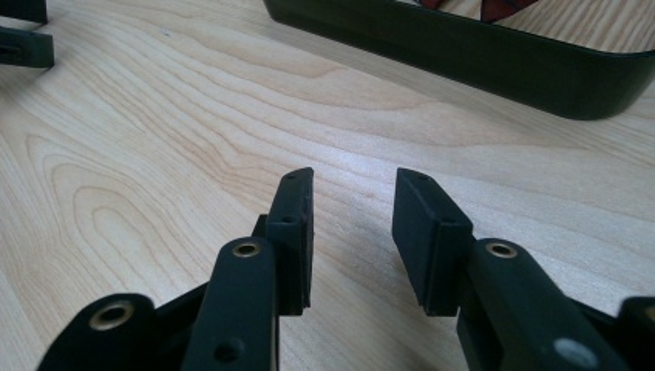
1. Guess how far pixel (502, 218) is from the lens. Answer in mm. Roughly is fine. Say it as you would aloud.
one hundred fourteen millimetres
2. Tell me the distance from the viewpoint to pixel (314, 28). Answer in mm. Roughly is fine. Say it as you would aloud.
one hundred eighty-seven millimetres
3. Find the distance between pixel (507, 266) and the camera. Answer in mm. Roughly is fine. Say it as you would aloud.
sixty-three millimetres
4. Is pixel (40, 266) less than 210 millimetres away from where the picture was taken? Yes or no?
yes
